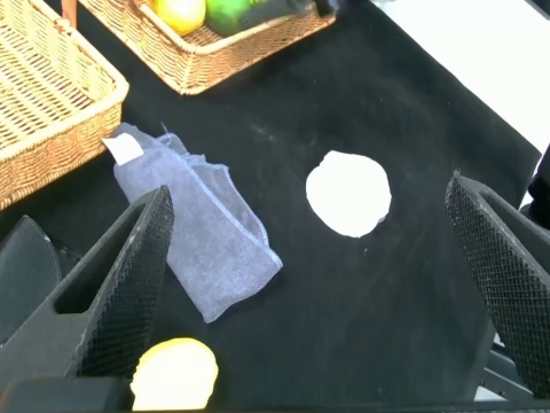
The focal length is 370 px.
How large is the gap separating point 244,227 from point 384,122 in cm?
33.4

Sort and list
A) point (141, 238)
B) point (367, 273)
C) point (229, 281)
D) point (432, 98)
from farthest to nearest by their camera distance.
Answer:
point (432, 98)
point (367, 273)
point (229, 281)
point (141, 238)

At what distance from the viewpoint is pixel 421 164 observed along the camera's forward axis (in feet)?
1.838

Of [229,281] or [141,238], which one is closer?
[141,238]

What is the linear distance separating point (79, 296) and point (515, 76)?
0.849 m

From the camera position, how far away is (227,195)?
38.9 centimetres

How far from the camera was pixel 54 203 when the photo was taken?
1.084ft

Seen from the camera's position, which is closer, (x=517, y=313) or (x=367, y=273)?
(x=517, y=313)

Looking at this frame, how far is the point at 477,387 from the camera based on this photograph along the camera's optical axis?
1.323ft

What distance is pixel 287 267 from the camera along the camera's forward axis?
38.5cm

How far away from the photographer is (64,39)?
0.350 m

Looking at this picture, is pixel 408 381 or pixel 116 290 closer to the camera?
pixel 116 290

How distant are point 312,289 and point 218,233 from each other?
0.115m

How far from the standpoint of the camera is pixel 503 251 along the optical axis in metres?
0.090

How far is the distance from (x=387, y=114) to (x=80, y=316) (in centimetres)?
59.0

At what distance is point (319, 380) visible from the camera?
0.339 meters

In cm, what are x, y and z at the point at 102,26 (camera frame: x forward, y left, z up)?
(45.8, 21.4, 22.3)

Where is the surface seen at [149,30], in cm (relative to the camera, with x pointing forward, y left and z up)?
(41.5, 14.1, 19.8)

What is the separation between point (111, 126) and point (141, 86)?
0.100 meters

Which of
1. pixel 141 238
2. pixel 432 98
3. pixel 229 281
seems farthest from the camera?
pixel 432 98

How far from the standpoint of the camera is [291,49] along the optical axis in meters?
0.584

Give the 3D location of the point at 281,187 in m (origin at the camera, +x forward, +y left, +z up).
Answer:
(0.437, -0.008, 0.022)

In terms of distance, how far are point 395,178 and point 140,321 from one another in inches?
18.83
